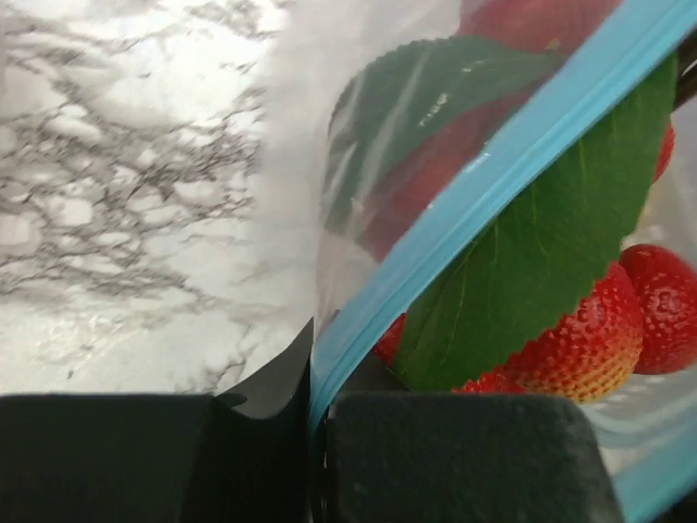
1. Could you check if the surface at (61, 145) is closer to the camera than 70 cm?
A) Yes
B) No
A
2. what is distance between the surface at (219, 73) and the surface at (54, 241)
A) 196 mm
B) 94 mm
A
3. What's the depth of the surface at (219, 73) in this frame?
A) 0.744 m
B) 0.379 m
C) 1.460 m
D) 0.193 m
B
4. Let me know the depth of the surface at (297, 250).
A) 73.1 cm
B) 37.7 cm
B
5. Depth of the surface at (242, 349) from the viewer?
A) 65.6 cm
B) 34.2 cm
B
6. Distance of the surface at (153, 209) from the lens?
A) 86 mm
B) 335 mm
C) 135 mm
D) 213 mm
B
